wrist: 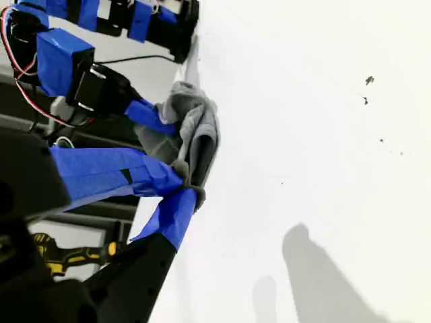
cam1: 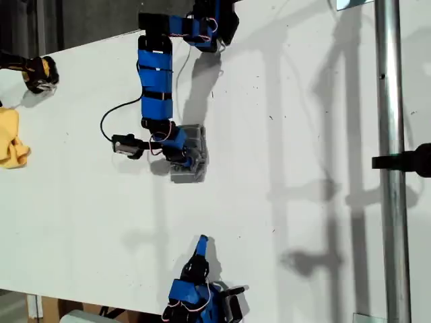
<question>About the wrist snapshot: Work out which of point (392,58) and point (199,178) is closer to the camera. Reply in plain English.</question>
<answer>Point (392,58) is closer.</answer>
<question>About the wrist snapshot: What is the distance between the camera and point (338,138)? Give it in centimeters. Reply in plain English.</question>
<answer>Maybe 13.6cm.</answer>
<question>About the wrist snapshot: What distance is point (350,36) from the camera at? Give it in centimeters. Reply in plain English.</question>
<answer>Depth: 14.3cm.</answer>
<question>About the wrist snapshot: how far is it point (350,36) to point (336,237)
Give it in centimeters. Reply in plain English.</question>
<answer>Estimated: 9.2cm.</answer>
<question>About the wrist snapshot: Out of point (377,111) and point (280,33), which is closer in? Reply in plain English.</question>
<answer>Point (377,111), I think.</answer>
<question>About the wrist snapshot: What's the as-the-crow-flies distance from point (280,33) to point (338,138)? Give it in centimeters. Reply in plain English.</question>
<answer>Close to 11.2cm.</answer>
